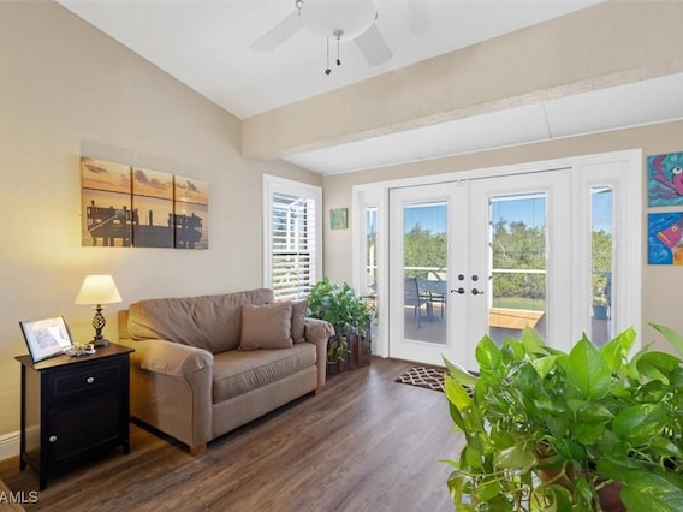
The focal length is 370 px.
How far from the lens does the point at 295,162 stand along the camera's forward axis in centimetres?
456

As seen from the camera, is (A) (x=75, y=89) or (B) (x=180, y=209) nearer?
(A) (x=75, y=89)

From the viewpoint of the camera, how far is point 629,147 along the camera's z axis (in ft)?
10.4

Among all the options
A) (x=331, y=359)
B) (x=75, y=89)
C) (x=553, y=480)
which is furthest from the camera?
(x=331, y=359)

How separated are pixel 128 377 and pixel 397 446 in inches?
74.7

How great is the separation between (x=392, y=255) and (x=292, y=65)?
247 centimetres

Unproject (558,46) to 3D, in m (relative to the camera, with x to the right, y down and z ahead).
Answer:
(1.30, -1.25, 2.20)

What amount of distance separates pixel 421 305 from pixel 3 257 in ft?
12.4

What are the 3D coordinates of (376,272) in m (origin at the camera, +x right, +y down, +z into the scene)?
(0.45, 0.21, 4.68)

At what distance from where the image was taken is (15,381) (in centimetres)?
243

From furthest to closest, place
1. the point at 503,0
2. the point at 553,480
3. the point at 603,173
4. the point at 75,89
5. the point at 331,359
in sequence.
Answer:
the point at 331,359, the point at 603,173, the point at 75,89, the point at 503,0, the point at 553,480

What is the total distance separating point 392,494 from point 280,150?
2948 mm

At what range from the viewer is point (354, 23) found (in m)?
1.72

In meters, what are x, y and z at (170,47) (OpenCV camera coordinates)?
(-1.35, -1.64, 2.88)

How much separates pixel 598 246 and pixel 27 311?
15.1 ft

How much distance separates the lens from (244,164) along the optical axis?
3961 millimetres

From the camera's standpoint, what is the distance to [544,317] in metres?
3.66

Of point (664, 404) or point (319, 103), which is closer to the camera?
point (664, 404)

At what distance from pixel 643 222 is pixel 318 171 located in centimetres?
348

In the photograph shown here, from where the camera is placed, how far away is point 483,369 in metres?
0.65

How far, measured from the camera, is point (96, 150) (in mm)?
2812

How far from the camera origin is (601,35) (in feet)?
6.80

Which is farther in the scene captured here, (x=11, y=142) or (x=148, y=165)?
(x=148, y=165)
